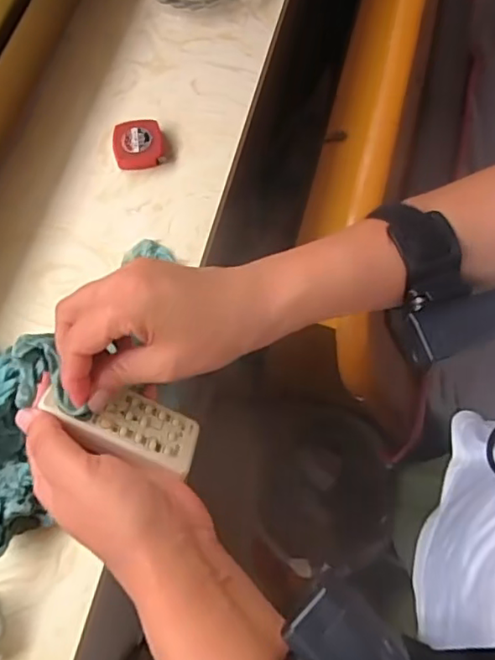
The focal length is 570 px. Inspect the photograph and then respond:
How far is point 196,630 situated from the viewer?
288 mm

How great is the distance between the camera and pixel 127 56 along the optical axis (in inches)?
21.56

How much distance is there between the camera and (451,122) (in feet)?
3.54

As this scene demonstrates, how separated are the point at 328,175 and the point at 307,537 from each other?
839 mm

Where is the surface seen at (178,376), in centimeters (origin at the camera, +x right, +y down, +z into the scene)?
(-4.0, 2.2, 32.5)

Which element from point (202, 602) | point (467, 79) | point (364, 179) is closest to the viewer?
point (202, 602)

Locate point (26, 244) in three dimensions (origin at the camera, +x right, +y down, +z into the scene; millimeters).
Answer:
(-207, -82, 511)

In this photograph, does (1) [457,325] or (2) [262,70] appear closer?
(1) [457,325]

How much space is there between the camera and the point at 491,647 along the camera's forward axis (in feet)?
1.20

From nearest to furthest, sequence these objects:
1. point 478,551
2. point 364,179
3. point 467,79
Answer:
1. point 478,551
2. point 364,179
3. point 467,79

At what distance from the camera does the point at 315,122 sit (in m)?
1.32

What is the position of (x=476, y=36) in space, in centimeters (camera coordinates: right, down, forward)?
(45.1, -58.2, 104.5)

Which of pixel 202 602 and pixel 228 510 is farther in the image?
pixel 228 510

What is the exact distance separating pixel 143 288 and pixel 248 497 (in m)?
1.06

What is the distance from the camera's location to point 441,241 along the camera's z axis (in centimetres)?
34.4

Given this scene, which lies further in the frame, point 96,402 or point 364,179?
point 364,179

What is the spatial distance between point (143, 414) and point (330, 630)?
15.0 centimetres

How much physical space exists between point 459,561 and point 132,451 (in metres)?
0.25

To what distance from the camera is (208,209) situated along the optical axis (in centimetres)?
51.3

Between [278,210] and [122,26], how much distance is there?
756 millimetres

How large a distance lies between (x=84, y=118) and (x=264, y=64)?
19.7 centimetres

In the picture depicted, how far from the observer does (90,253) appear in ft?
1.67

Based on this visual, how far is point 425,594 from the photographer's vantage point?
1.634 feet
